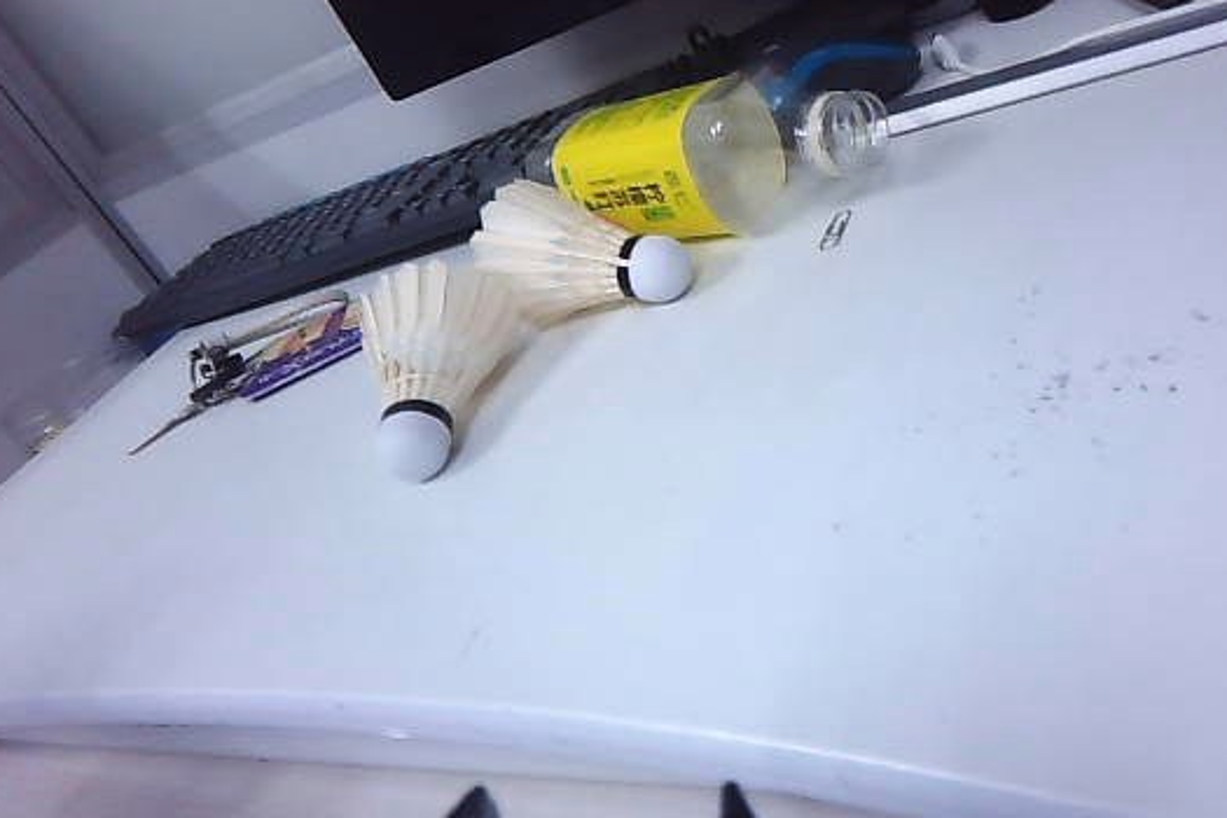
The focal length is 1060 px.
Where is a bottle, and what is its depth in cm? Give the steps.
Position in the image: (685, 164)
Edge pixels: (691, 87), (726, 233)
Span in the image = √((726 - 691)² + (233 - 87)²) = 150 px
Real span ≈ 6.0 cm
Depth = focal length × real span / span in the image = 1060 × 6.0 / 150 = 42.4 cm
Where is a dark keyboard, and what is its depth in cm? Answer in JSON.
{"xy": [421, 206], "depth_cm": 62.4}
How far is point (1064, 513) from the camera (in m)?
0.240
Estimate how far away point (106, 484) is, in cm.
55.2
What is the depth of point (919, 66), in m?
0.497
